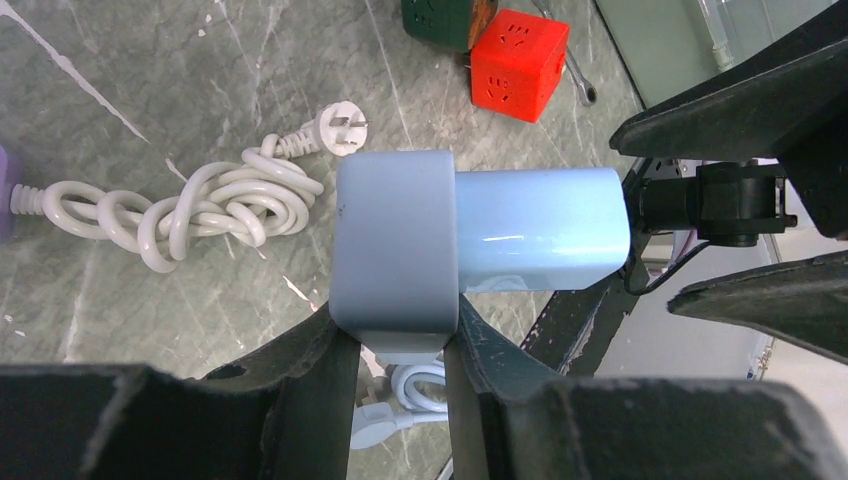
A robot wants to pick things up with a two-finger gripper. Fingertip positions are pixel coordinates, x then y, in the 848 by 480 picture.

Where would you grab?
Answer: [[202, 146], [241, 266]]

